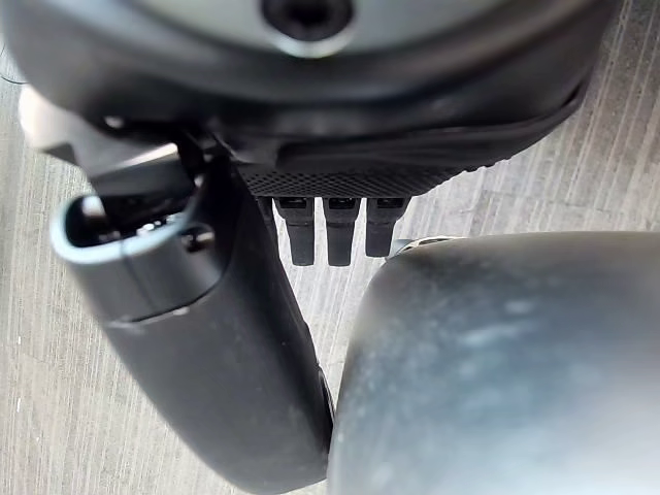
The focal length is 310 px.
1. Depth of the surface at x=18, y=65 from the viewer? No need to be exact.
approx. 2in
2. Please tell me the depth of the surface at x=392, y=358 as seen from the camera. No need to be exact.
approx. 3in
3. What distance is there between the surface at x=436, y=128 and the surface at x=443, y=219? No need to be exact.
approx. 24in
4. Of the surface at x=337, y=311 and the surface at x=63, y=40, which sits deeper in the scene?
the surface at x=337, y=311
